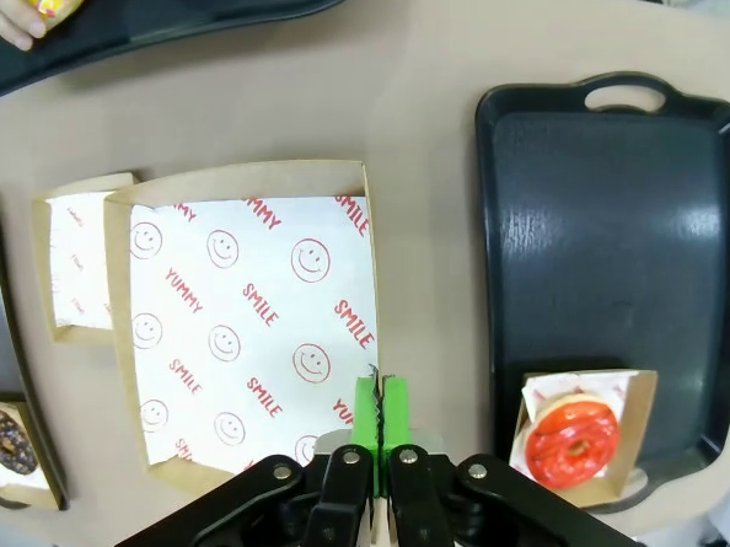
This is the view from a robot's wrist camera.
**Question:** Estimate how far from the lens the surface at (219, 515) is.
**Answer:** 80 mm

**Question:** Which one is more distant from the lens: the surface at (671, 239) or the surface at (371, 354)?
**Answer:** the surface at (671, 239)

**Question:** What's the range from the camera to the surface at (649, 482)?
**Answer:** 370 mm

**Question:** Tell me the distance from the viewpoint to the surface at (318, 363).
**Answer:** 174 mm

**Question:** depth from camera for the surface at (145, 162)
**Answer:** 354 mm

